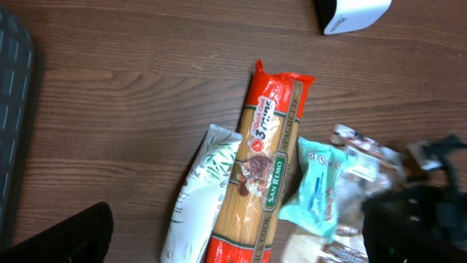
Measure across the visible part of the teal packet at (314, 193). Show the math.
Physical size ≈ 12.0 cm
Edges: (305, 228), (327, 144)
Size in pixels = √((327 - 305)² + (228 - 144)²) = 87 px
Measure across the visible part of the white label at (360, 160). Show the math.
Physical size ≈ 3.5 cm
Edges: (355, 174), (364, 153)
Size in pixels = √((364 - 355)² + (174 - 153)²) = 23 px
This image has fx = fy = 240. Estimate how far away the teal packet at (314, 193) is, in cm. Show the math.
Distance from the camera = focal length · physical size / size in pixels = 240 · 12.0 / 87 = 33.1 cm
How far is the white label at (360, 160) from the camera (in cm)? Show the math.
Distance from the camera = focal length · physical size / size in pixels = 240 · 3.5 / 23 = 36.5 cm
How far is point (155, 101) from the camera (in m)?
0.334
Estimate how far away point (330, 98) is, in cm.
37.5
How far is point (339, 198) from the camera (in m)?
0.335
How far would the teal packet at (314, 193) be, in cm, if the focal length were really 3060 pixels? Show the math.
Distance from the camera = focal length · physical size / size in pixels = 3060 · 12.0 / 87 = 422.1 cm
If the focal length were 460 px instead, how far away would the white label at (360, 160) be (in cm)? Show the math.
Distance from the camera = focal length · physical size / size in pixels = 460 · 3.5 / 23 = 70.0 cm
